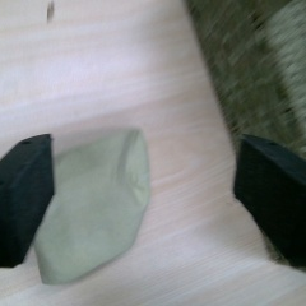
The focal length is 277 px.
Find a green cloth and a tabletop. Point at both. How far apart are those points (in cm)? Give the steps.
Green cloth: pixel (96, 197), depth: about 20.5 cm
Tabletop: pixel (68, 70), depth: about 21.3 cm
Difference in the image plane: about 9.9 cm
Depth difference = 21.3 - 20.5 = 0.8 cm
Straight-line distance = sqrt(difference in the image plane^2 + depth difference^2) = sqrt(9.9^2 + 0.8^2) = 9.9 cm
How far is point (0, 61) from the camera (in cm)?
20.4
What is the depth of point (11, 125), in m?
0.199
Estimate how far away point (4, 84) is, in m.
0.202
